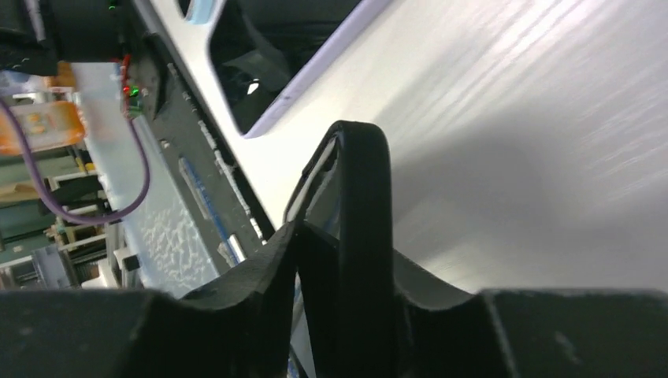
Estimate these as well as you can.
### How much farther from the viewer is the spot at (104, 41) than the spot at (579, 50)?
Looks like 24.0 centimeters.

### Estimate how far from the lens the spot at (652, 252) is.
Roughly 9.2 centimeters.

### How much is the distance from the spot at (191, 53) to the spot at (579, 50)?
Close to 26.5 centimeters.

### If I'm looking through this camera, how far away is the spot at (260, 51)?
Around 18.4 centimeters.

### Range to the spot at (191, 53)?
Looks like 27.2 centimeters.

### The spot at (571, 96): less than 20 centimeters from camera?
Yep

